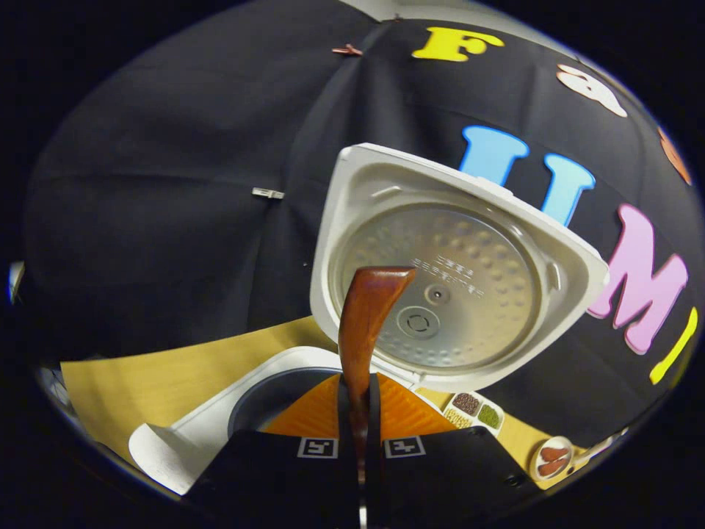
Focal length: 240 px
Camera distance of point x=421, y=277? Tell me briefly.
The photo places point x=421, y=277 at a depth of 18.4 centimetres.

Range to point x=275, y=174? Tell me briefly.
The camera is separated from point x=275, y=174 by 63.4 centimetres.

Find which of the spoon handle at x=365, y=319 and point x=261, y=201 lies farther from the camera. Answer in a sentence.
Of the two, the spoon handle at x=365, y=319 and point x=261, y=201, the farther is point x=261, y=201.

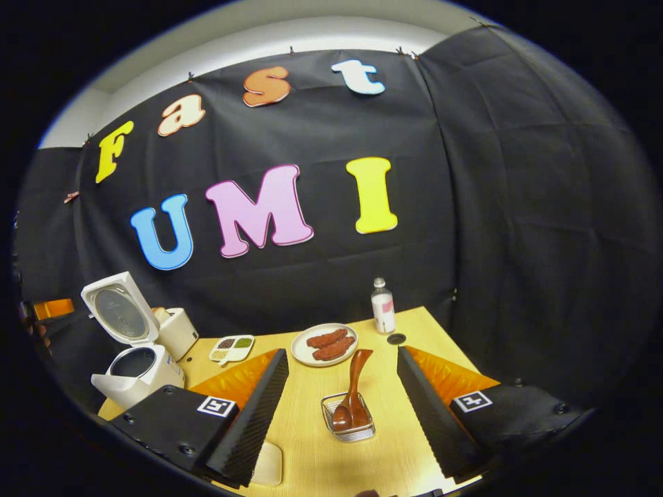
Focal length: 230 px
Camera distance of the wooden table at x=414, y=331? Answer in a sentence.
The photo places the wooden table at x=414, y=331 at a depth of 56.3 centimetres.

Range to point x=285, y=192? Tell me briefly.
The camera is separated from point x=285, y=192 by 73.9 centimetres.

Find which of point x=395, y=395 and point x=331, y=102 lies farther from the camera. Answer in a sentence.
Of the two, point x=395, y=395 and point x=331, y=102, the farther is point x=331, y=102.

